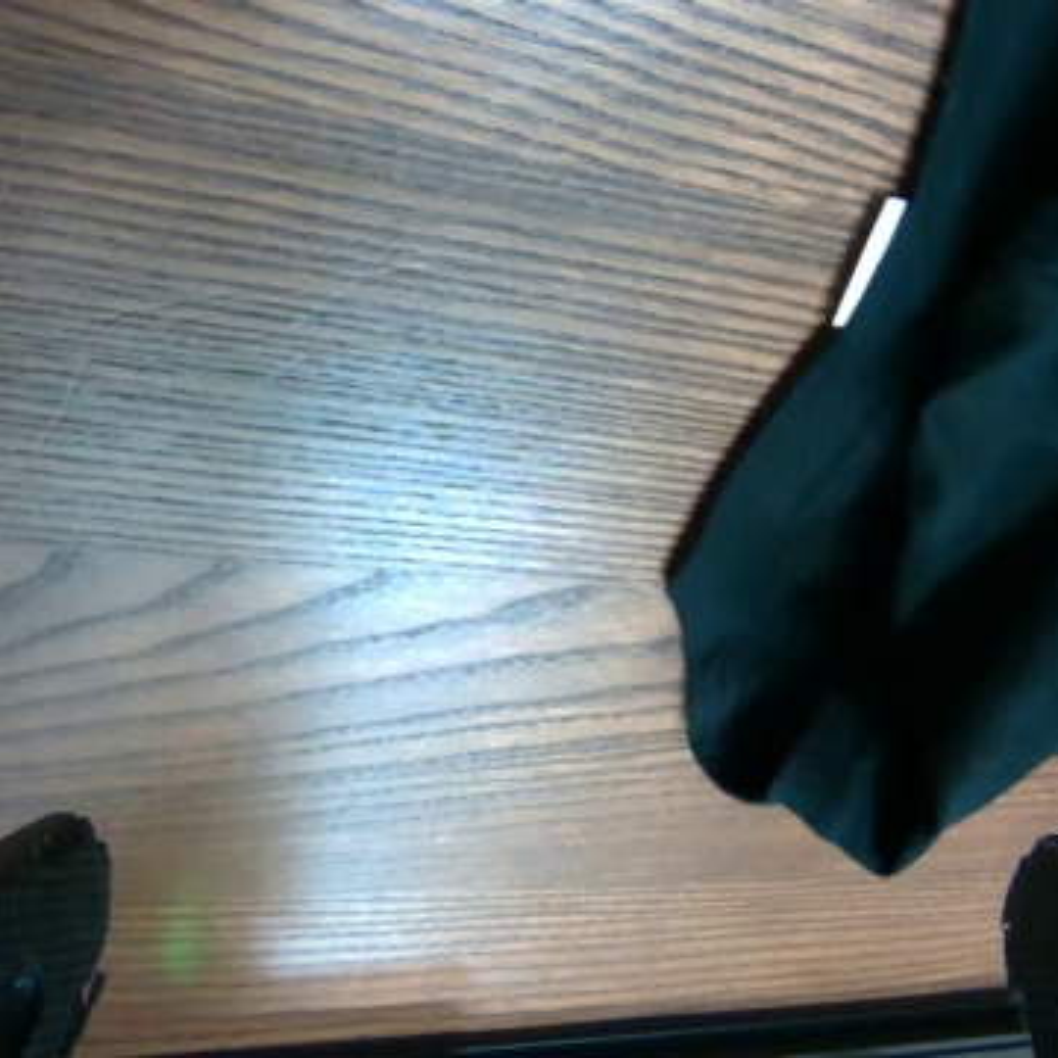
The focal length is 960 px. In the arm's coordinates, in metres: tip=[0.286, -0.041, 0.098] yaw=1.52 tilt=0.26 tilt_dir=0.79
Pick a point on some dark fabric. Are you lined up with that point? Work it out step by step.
Dark fabric: at (1047, 548)
Where the gripper would land: (447, 370)
Error right in the image ≈ 0.135 m
Error up in the image ≈ -0.050 m
Image right, in the arm's axes = (cos(yaw), sin(yaw)) = (cos(1.52), sin(1.52)) = (0.051, 0.999)
Image up, in the arm's axes = (-sin(yaw), cos(yaw)) = (-0.999, 0.051)
Move = error right * image right + error up * image up = 0.135 * (0.051, 0.999) + (-0.050) * (-0.999, 0.051) = (0.057, 0.132) m
Goal = tip + move = (0.286, -0.041) + (0.057, 0.132) = (0.343, 0.091) m
Length of the move = sqrt(0.057^2 + 0.132^2) = 0.144 m
Lined up (within 0.02 m)? 0.144 >= 0.02, so no
